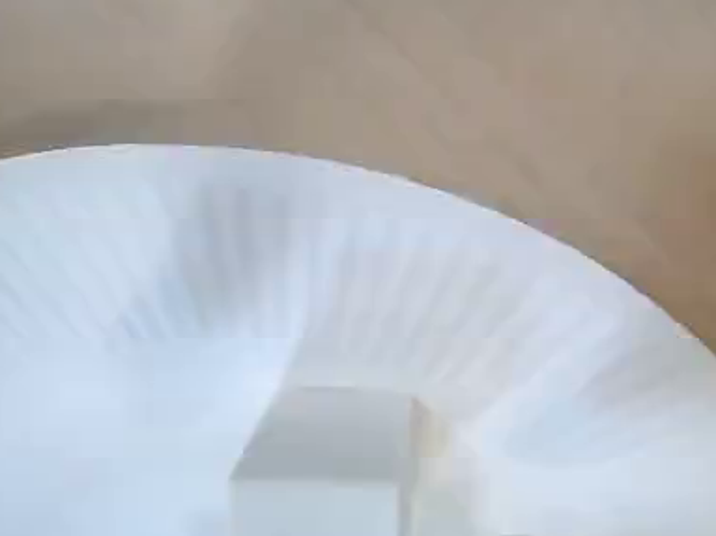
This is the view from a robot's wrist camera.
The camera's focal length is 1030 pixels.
Tell me the distance from the viewpoint to the ribbed paper plate seen at (40, 251). Report lengths in centimeters.
Answer: The camera is 13.1 cm from the ribbed paper plate seen at (40, 251).
Estimate depth: the small block seen at (322, 499). Report lengths in centimeters.
Answer: I'd say 12.2 cm.
how far away is the ribbed paper plate seen at (40, 251) from the small block seen at (322, 499)
Report lengths in centimeters.
Answer: My estimate is 5.0 cm.
Out of the spot at (0, 475) and the spot at (294, 243), which one is the farther away?
Answer: The spot at (0, 475), I'd say.
